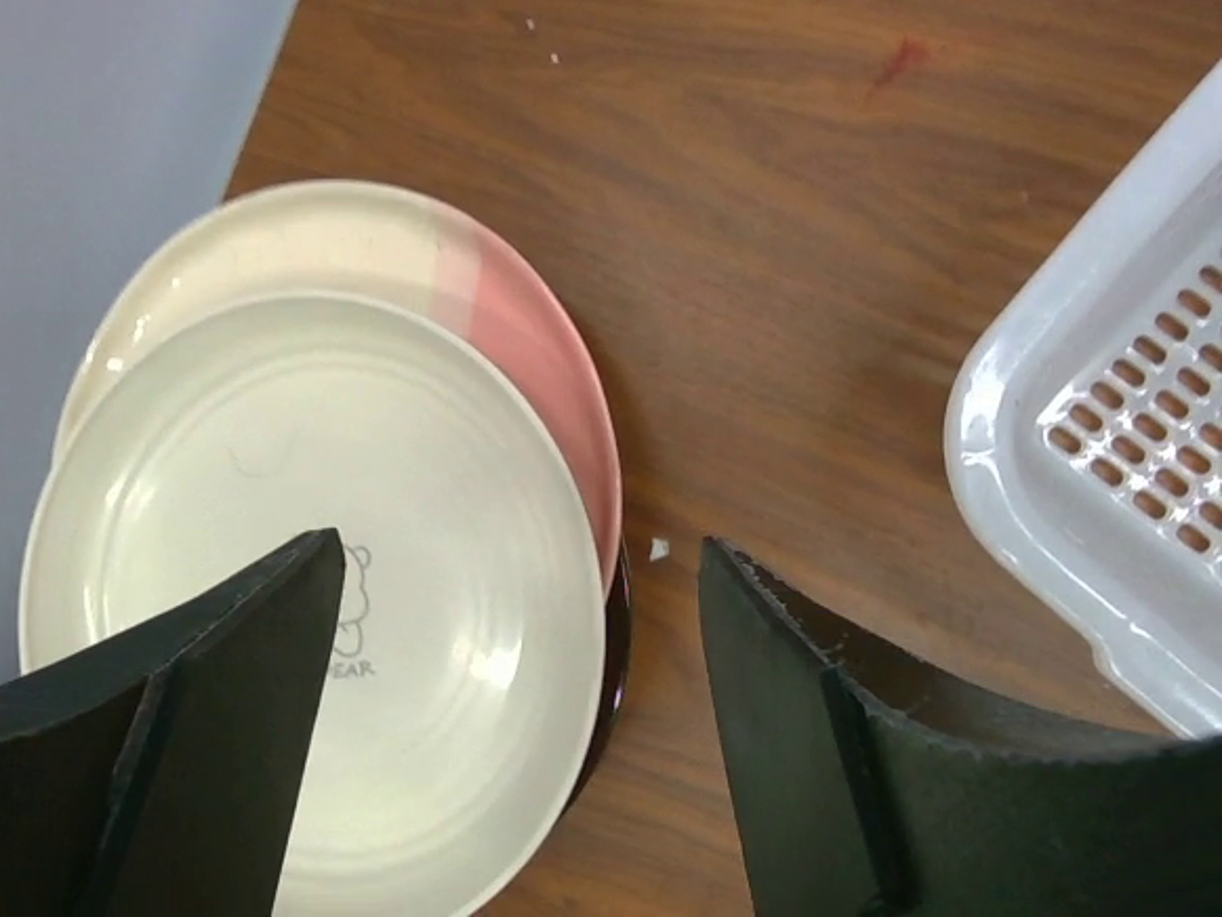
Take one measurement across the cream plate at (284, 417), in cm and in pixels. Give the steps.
Actual size ≈ 19.2 cm
Edge pixels: (120, 381), (561, 811)
Size in pixels = √((561 − 120)² + (811 − 381)²) = 616 px
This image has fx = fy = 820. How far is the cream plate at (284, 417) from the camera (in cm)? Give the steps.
Depth = focal length × actual size / size in pixels = 820 × 19.2 / 616 = 25.6 cm
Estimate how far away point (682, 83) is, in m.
0.30
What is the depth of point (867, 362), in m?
0.28
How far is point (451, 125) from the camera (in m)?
0.32
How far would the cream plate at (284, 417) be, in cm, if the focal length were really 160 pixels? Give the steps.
Depth = focal length × actual size / size in pixels = 160 × 19.2 / 616 = 5.0 cm
